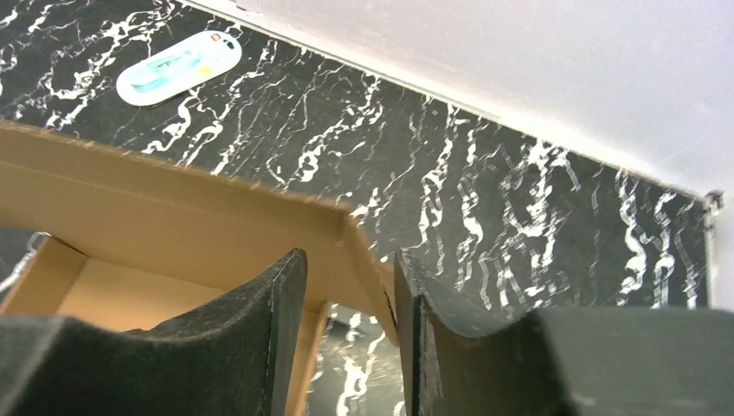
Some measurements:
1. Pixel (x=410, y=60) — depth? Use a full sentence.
The depth of pixel (x=410, y=60) is 53.0cm.
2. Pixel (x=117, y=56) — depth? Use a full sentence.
The depth of pixel (x=117, y=56) is 49.2cm.
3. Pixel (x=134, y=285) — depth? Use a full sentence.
The depth of pixel (x=134, y=285) is 38.2cm.
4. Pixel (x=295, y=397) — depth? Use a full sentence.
The depth of pixel (x=295, y=397) is 36.1cm.
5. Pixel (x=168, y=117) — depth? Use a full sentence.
The depth of pixel (x=168, y=117) is 46.7cm.
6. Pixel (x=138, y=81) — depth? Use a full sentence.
The depth of pixel (x=138, y=81) is 47.5cm.
